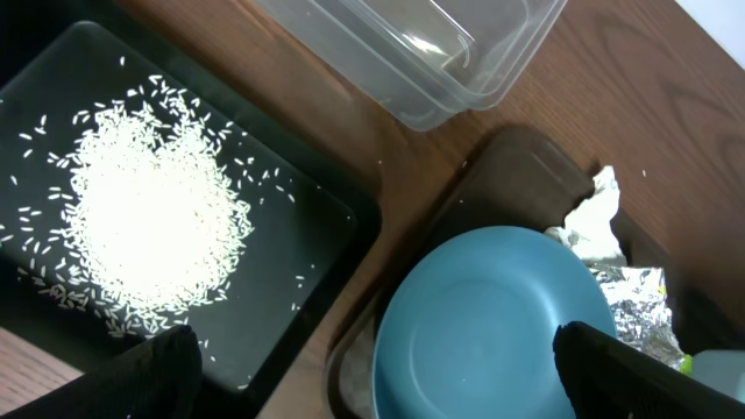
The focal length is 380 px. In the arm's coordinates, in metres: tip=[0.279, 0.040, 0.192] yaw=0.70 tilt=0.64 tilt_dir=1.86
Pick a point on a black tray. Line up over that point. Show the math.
Black tray: at (63, 73)
Going straight down, the gripper lands at: (298, 286)
Offset right in the image ≈ -0.163 m
Offset up in the image ≈ 0.145 m
Image right, in the arm's axes = (cos(yaw), sin(yaw)) = (cos(0.70), sin(0.70)) = (0.765, 0.644)
Image up, in the arm's axes = (-sin(yaw), cos(yaw)) = (-0.644, 0.765)
Move = offset right * image right + offset up * image up = -0.163 * (0.765, 0.644) + 0.145 * (-0.644, 0.765) = (-0.218, 0.006) m
New position = tip + move = (0.279, 0.040) + (-0.218, 0.006) = (0.061, 0.046) m
Length of the move = sqrt((-0.218)^2 + 0.006^2) = 0.218 m
Lined up before the move (within 0.02 m)? 0.218 >= 0.02, so no
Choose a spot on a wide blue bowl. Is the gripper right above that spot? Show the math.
Wide blue bowl: at (501, 285)
Going straight down, the gripper lands at: (298, 286)
Offset right in the image ≈ 0.170 m
Offset up in the image ≈ -0.002 m
Image right, in the arm's axes = (cos(yaw), sin(yaw)) = (cos(0.70), sin(0.70)) = (0.765, 0.644)
Image up, in the arm's axes = (-sin(yaw), cos(yaw)) = (-0.644, 0.765)
Move = offset right * image right + offset up * image up = 0.170 * (0.765, 0.644) + (-0.002) * (-0.644, 0.765) = (0.131, 0.108) m
New position = tip + move = (0.279, 0.040) + (0.131, 0.108) = (0.410, 0.148) m
Length of the move = sqrt(0.131^2 + 0.108^2) = 0.170 m
Lined up (within 0.02 m)? 0.170 >= 0.02, so no
